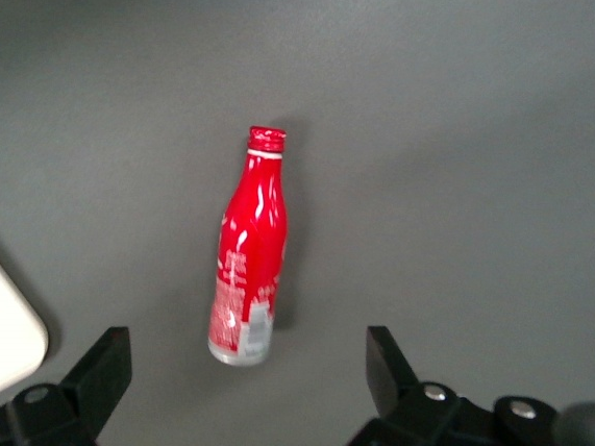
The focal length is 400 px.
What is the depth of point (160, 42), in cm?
31.3
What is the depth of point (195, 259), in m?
0.345
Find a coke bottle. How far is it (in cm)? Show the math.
Location: (248, 258)
Edges: (237, 365), (266, 127)
Span in the image = √((266 - 237)² + (365 - 127)²) = 240 px
Actual span ≈ 18.3 cm
Distance from the camera = focal length × actual span / span in the image = 400 × 18.3 / 240 = 30.5 cm
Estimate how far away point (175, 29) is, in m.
0.311
